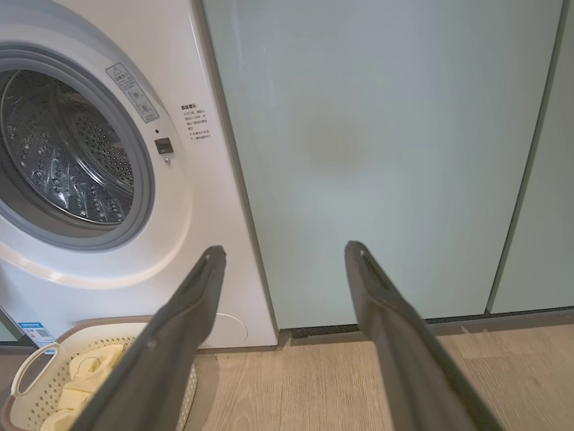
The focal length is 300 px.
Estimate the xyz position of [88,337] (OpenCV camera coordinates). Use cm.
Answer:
(-41.7, 25.6, 60.3)

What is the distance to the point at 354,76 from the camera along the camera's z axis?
1.182 feet

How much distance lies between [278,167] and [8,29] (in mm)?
386

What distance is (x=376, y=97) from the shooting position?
0.372 meters

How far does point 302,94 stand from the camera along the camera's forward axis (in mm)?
371

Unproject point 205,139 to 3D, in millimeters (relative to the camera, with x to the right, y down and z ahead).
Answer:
(-112, -104, 401)

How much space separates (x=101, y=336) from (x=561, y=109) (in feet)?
2.914

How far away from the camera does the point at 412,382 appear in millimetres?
62

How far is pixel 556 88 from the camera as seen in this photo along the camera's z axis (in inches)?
14.38

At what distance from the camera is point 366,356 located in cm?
61.8

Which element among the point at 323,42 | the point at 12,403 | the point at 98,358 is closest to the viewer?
the point at 323,42

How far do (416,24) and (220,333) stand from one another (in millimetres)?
622

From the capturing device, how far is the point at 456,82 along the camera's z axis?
36.4cm

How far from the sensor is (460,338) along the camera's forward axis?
2.061 ft

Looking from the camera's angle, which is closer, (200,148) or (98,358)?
(200,148)

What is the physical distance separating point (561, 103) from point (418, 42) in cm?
22.0

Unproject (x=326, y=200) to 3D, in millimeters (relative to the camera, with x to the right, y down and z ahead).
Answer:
(60, -23, 448)

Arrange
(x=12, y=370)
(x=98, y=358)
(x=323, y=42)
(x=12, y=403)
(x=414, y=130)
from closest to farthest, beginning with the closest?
1. (x=323, y=42)
2. (x=414, y=130)
3. (x=12, y=403)
4. (x=98, y=358)
5. (x=12, y=370)

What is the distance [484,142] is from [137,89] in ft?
1.571

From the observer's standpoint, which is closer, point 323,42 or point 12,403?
point 323,42

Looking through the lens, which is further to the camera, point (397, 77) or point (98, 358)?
point (98, 358)

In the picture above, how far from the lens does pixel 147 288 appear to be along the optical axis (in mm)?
558

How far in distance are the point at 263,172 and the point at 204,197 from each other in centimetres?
10.1
